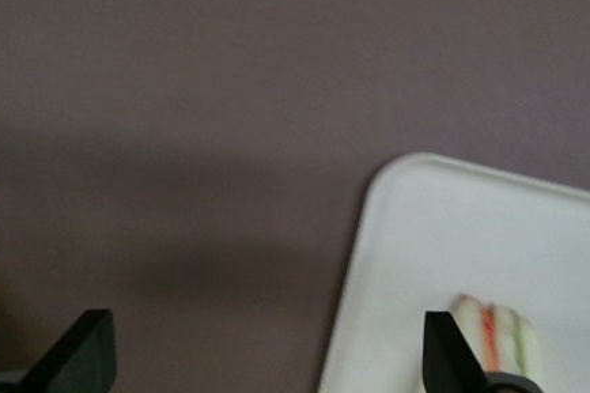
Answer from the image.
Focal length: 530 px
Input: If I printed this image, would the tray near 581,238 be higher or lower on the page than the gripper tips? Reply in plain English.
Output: The tray near 581,238 is higher in the image.
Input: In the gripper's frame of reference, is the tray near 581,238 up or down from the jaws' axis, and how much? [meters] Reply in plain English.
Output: The up/down move of the end effector in its own frame that lines it up with the tray near 581,238 is 0.025 m down.
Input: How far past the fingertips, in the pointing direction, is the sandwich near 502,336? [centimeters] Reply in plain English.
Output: The approach-axis offset between the TCP and the sandwich near 502,336 is 13.8 cm.
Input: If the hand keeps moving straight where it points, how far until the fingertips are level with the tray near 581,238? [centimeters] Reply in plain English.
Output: Along the tool axis, the tray near 581,238 sits beyond the tool tip by 14.7 cm.
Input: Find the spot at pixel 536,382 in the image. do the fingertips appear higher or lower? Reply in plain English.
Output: In the image, the fingertips appear higher than the spot at pixel 536,382.
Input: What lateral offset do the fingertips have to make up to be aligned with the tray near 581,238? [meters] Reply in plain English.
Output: Taken left-right from the claw, the tray near 581,238 is located 0.174 m to the right.
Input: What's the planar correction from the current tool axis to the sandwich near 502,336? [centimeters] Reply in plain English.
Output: The alignment correction needed for the sandwich near 502,336 in gripper coordinates is 12.7 cm to the right and 8.4 cm down.
